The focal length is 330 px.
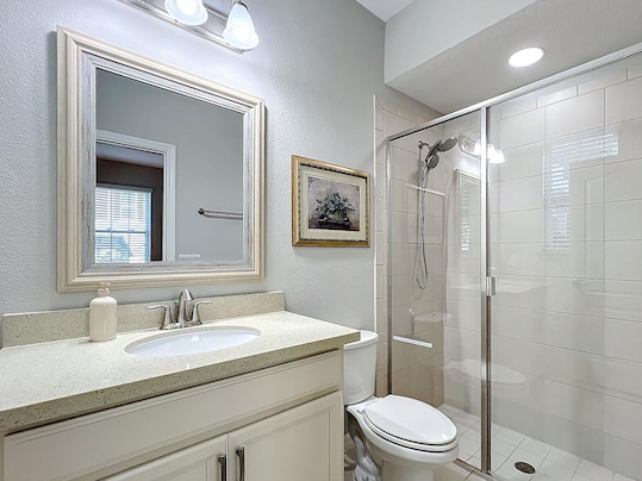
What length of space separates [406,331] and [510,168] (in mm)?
1155

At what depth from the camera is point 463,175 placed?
6.14 ft

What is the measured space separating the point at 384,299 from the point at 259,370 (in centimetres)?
126

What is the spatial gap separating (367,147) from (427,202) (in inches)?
20.3

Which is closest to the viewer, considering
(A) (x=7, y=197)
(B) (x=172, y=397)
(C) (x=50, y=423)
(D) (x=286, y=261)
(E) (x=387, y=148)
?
(C) (x=50, y=423)

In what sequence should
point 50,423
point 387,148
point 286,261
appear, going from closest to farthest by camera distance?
point 50,423
point 286,261
point 387,148

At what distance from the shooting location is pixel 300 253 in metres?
1.67

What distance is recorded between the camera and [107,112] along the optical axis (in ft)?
4.07

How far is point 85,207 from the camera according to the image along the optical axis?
46.2 inches

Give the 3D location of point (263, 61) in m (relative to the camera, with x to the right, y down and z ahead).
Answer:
(-0.26, -0.83, 1.60)

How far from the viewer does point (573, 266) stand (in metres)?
1.62

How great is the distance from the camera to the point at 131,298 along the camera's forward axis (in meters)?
1.24

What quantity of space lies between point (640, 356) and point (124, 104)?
2.49 meters

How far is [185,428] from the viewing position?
0.82m

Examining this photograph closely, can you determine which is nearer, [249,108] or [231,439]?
[231,439]

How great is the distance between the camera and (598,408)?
1544mm

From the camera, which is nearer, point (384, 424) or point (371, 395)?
point (384, 424)

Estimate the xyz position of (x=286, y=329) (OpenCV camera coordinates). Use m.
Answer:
(-0.12, 0.33, 1.21)

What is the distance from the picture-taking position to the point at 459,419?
1.83 meters

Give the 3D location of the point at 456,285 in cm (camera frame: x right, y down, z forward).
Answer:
(83, 28, 191)

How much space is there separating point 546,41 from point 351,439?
231cm

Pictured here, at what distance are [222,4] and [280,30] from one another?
0.29 meters

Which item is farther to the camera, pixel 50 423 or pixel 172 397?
pixel 172 397
